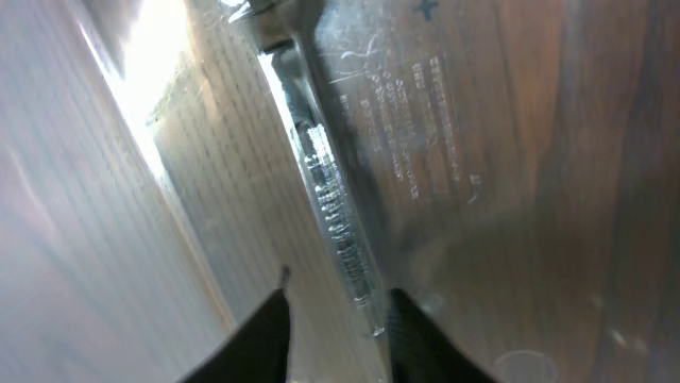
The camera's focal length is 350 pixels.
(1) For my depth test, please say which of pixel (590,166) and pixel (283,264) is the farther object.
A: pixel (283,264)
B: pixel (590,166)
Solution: A
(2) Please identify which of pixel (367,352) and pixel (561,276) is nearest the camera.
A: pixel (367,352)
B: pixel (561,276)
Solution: B
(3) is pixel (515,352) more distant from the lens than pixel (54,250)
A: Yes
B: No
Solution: B
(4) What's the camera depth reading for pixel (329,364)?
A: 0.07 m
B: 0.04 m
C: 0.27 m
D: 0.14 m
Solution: D
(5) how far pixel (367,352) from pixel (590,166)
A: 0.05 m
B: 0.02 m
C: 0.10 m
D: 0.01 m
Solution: C
